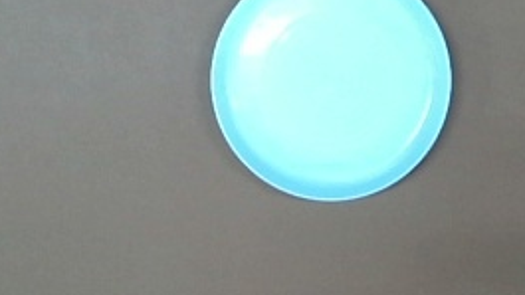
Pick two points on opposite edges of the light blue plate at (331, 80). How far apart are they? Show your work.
Physical span ≈ 18.4 cm
Edge pixels: (212, 81), (450, 81)
Span in the image = 450 − 212 = 238 px
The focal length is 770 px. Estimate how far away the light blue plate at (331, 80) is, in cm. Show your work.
Distance from the camera = focal length × physical span / span in the image = 770 × 18.4 / 238 = 59.5 cm
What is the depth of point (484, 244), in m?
0.622
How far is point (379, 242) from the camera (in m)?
0.624
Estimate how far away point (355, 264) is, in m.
0.627
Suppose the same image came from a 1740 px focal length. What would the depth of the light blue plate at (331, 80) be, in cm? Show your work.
Distance from the camera = focal length × physical span / span in the image = 1740 × 18.4 / 238 = 134.5 cm
